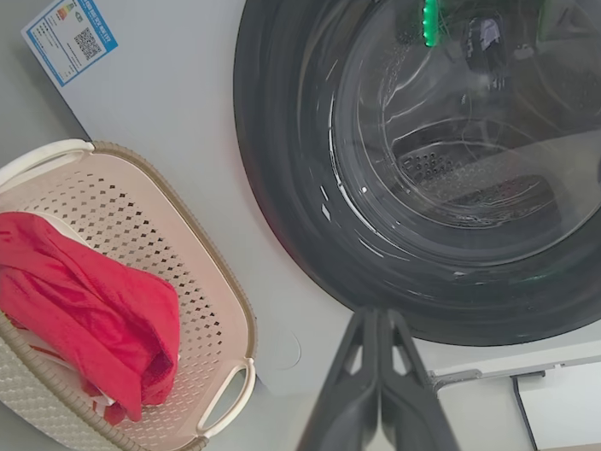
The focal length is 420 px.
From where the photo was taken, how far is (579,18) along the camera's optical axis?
0.352m

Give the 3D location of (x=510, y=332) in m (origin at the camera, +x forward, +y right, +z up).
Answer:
(0.421, 0.235, -0.119)

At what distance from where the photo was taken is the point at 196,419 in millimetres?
434

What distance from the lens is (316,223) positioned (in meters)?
0.476

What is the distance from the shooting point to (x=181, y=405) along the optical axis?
0.473m

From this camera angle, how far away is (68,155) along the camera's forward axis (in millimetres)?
408

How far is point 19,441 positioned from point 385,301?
0.395m

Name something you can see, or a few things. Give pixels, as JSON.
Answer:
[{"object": "glass bowl", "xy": [481, 111]}]

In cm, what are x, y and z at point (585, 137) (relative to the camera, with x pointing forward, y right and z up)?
(37.8, 28.2, 9.0)

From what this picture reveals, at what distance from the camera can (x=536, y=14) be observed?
37.2cm

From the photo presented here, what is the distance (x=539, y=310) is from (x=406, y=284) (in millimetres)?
152

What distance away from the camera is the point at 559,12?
14.19 inches

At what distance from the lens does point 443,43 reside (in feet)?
1.391

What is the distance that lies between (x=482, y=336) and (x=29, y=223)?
0.455m

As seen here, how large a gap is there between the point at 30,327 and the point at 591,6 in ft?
1.877
